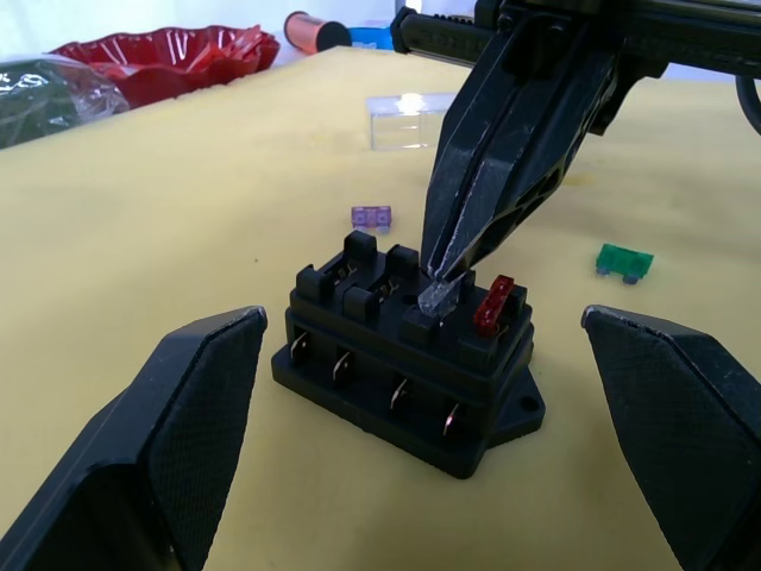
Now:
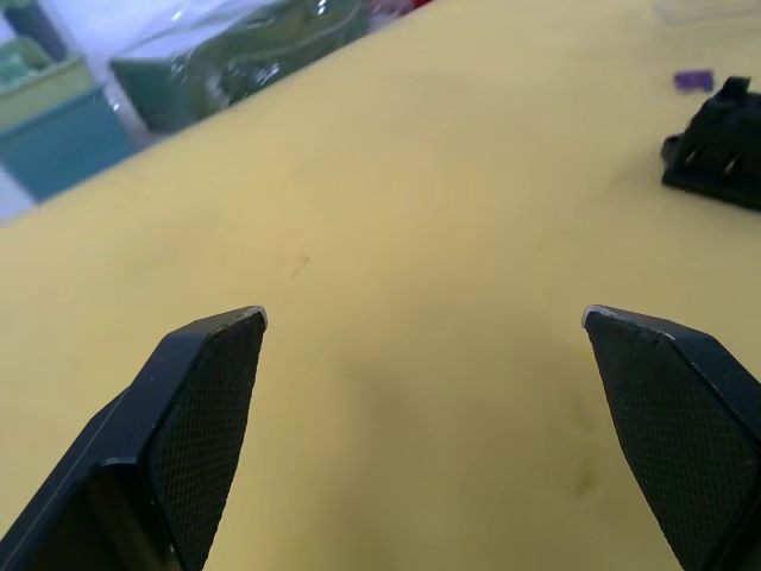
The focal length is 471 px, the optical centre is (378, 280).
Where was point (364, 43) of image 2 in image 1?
[52, 141]
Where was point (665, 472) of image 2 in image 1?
on the gripper
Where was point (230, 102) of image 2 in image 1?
out of view
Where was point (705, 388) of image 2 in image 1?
on the gripper
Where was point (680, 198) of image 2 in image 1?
[297, 401]
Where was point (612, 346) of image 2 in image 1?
on the gripper
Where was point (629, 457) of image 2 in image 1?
on the gripper
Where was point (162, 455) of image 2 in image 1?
on the gripper
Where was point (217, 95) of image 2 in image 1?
out of view
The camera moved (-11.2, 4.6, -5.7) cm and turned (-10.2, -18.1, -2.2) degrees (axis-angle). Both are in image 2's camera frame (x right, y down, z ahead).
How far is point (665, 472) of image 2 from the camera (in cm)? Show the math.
Same point in image 1: it moves with the camera, so can't triangulate
Depth ≈ 7.2 cm
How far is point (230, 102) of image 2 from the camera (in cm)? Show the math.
Same point in image 1: out of view, so can't triangulate
Depth ≈ 40.3 cm
